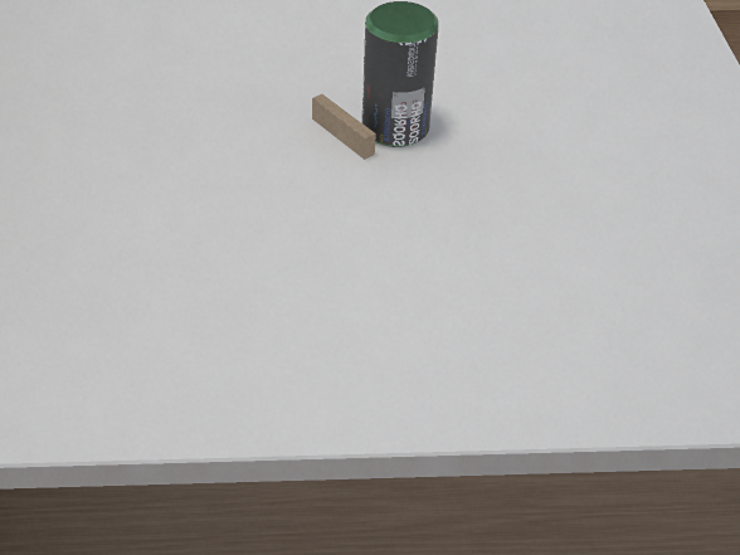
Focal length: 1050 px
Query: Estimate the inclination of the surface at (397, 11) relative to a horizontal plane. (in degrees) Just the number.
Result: 0
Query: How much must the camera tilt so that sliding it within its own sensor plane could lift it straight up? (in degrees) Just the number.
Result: 44
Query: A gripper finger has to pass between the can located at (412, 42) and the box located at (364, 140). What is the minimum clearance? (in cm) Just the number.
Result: 1
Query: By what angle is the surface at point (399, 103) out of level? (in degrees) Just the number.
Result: 90
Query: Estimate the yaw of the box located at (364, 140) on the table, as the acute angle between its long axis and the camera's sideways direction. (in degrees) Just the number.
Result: 50
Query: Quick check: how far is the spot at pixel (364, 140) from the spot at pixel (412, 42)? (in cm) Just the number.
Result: 10
